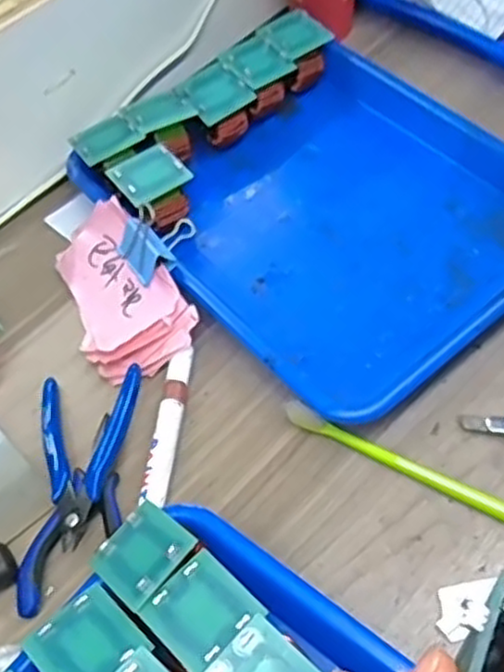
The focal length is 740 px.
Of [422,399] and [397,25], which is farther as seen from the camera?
[397,25]

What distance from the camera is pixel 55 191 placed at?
60.1 centimetres

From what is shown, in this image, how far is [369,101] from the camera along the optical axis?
62.7 cm

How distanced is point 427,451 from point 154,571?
0.578 ft

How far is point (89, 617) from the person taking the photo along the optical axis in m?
0.36

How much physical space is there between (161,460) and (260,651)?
0.14 m

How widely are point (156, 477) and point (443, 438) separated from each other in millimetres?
174

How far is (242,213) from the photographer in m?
0.57

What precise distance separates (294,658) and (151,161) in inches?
14.00

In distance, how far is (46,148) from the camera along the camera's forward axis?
1.931 ft

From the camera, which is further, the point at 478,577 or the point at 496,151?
the point at 496,151

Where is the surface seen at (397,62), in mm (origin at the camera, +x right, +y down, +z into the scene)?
(134, -245, 689)

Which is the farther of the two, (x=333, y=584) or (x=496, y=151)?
(x=496, y=151)

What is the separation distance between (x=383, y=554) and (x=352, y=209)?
0.902ft

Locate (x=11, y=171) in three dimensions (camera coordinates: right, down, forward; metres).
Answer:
(-0.182, -0.122, 0.587)

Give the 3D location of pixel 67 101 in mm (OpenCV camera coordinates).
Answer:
(-138, -173, 581)

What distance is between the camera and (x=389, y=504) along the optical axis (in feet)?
1.37

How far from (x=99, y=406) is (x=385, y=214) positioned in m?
0.25

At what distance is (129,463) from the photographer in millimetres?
450

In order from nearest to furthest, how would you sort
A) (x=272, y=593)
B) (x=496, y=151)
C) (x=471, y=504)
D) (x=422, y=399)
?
(x=272, y=593) < (x=471, y=504) < (x=422, y=399) < (x=496, y=151)

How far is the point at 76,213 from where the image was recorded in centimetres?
57.9

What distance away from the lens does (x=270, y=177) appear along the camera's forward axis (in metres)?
0.60

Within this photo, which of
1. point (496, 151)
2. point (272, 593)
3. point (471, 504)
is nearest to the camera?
point (272, 593)
